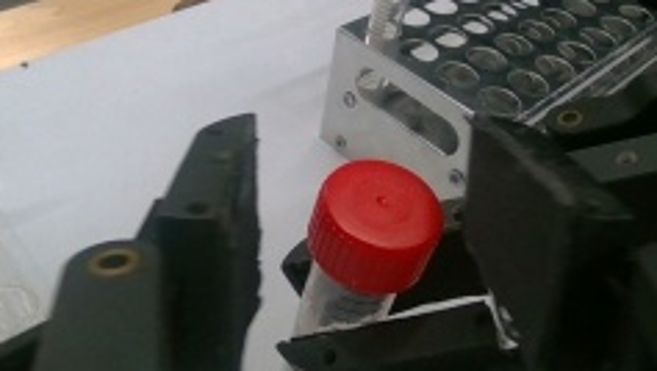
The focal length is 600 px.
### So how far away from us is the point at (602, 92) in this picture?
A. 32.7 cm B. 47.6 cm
A.

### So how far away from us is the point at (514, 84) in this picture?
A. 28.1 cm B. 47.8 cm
A.

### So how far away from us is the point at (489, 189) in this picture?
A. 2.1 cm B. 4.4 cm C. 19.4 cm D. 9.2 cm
D.

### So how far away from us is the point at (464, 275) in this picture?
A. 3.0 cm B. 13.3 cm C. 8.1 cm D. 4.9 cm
B.

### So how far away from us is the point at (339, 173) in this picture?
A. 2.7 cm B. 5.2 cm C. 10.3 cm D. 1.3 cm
C.

